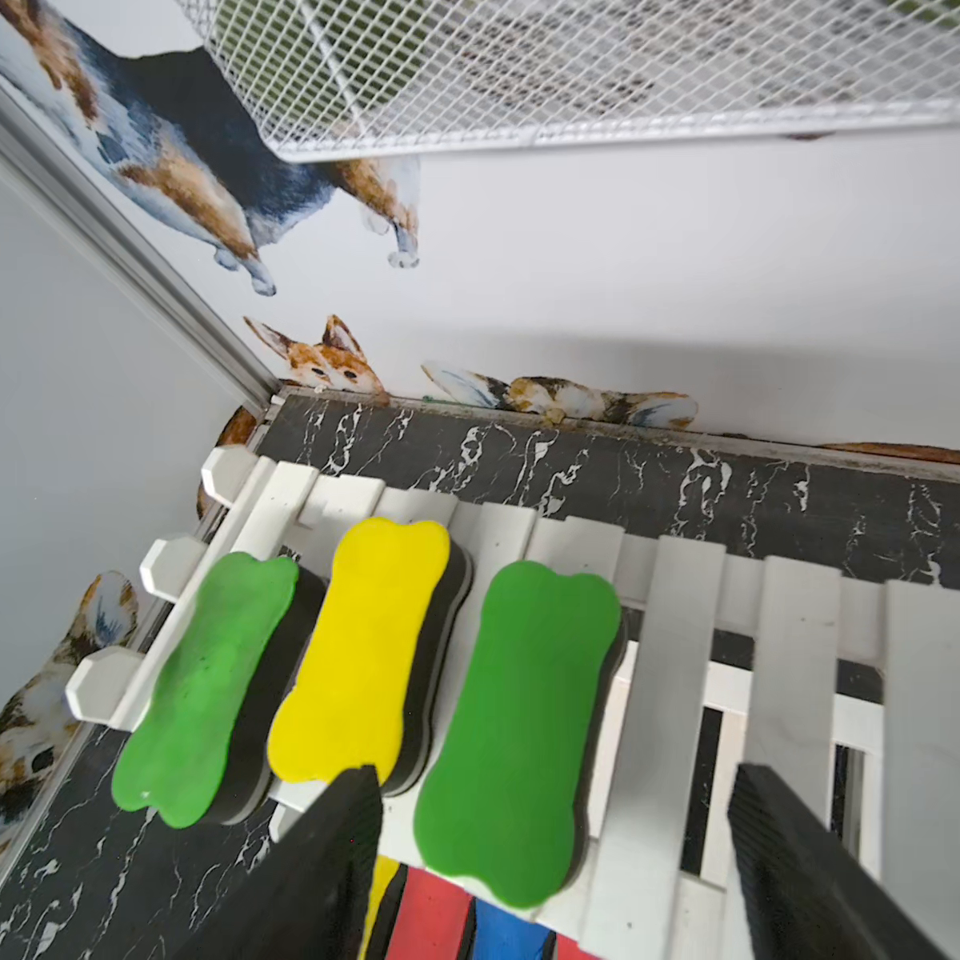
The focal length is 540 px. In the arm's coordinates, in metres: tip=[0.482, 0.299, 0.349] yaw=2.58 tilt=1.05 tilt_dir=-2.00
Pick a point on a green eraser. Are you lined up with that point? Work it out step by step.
Green eraser: at (518, 723)
Where the gripper would land, going straight down: (623, 817)
Error right in the image ≈ -0.021 m
Error up in the image ≈ 0.017 m
Image right, in the arm's axes = (cos(yaw), sin(yaw)) = (cos(2.58), sin(2.58)) = (-0.846, 0.533)
Image up, in the arm's axes = (-sin(yaw), cos(yaw)) = (-0.533, -0.846)
Move = error right × image right + error up × image up = -0.021 × (-0.846, 0.533) + 0.017 × (-0.533, -0.846) = (0.009, -0.026) m
New position = tip + move = (0.482, 0.299) + (0.009, -0.026) = (0.491, 0.273) m
Distance to move = √(0.009² + (-0.026)²) = 0.028 m
Lined up (within 0.02 m)? 0.028 ≥ 0.02, so no
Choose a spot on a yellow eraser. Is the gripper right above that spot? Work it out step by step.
Yellow eraser: at (362, 647)
Where the gripper would land, going straight down: (623, 817)
Error right in the image ≈ -0.068 m
Error up in the image ≈ 0.037 m
Image right, in the arm's axes = (cos(yaw), sin(yaw)) = (cos(2.58), sin(2.58)) = (-0.846, 0.533)
Image up, in the arm's axes = (-sin(yaw), cos(yaw)) = (-0.533, -0.846)
Move = error right × image right + error up × image up = -0.068 × (-0.846, 0.533) + 0.037 × (-0.533, -0.846) = (0.038, -0.068) m
New position = tip + move = (0.482, 0.299) + (0.038, -0.068) = (0.520, 0.231) m
Distance to move = √(0.038² + (-0.068)²) = 0.078 m
Lined up (within 0.02 m)? 0.078 ≥ 0.02, so no
